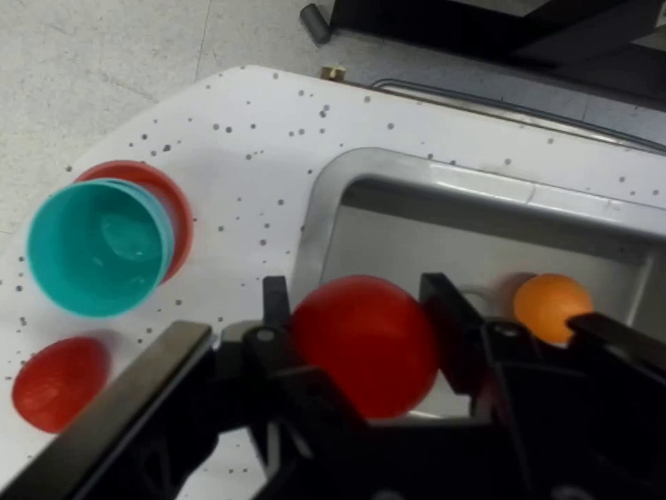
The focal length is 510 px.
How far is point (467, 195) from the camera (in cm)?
26.5
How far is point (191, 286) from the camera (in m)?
0.265
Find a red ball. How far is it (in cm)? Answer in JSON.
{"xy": [361, 325], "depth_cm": 14.8}
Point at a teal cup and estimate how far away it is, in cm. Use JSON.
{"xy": [102, 235], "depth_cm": 23.8}
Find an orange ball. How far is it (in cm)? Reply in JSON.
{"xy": [552, 299], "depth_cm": 30.1}
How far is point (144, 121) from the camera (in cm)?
25.8
